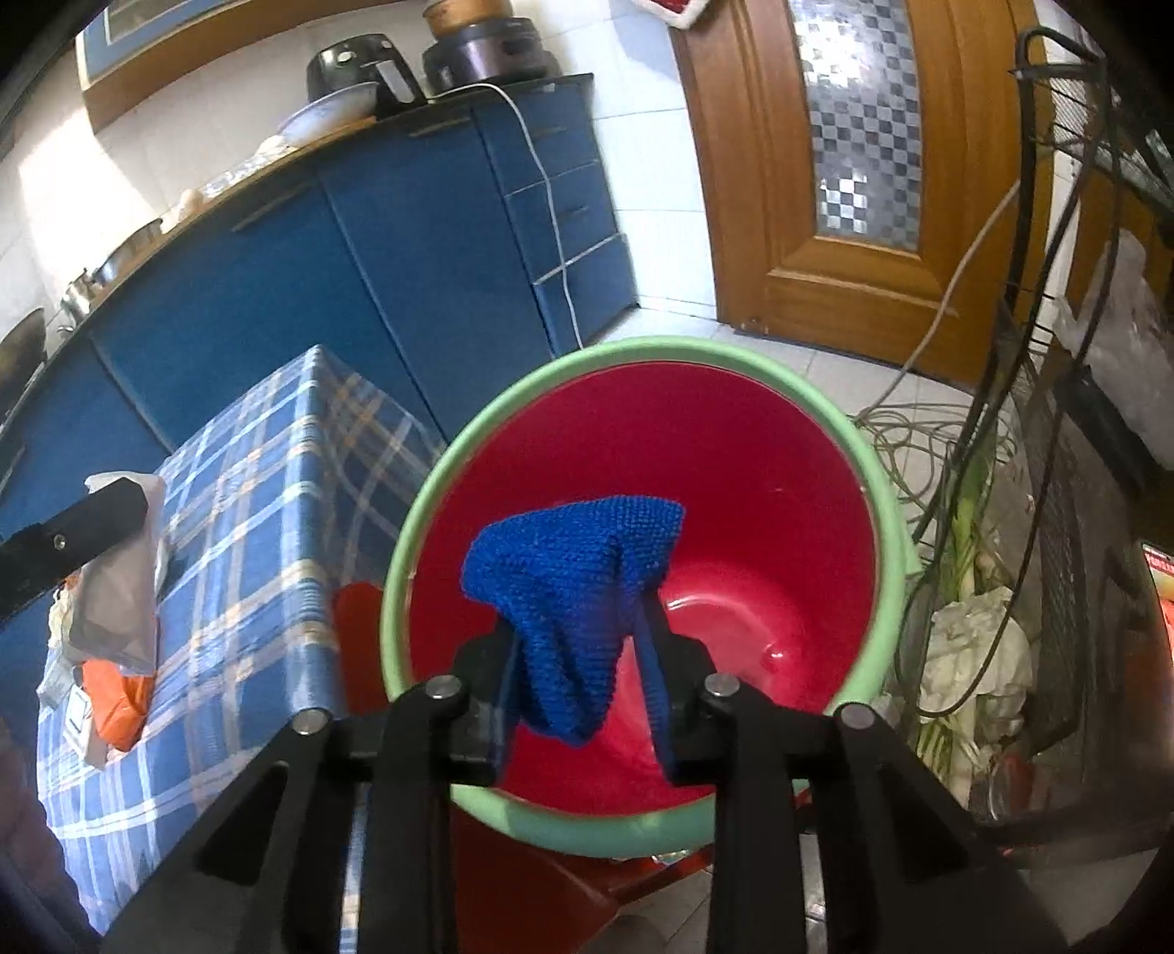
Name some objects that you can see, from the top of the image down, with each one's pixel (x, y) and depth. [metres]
blue cabinet: [558, 120], 0.857 m
blue cabinet: [418, 205], 0.719 m
blue cabinet: [585, 217], 1.073 m
blue cabinet: [599, 285], 1.213 m
red plastic basin: [773, 563], 0.327 m

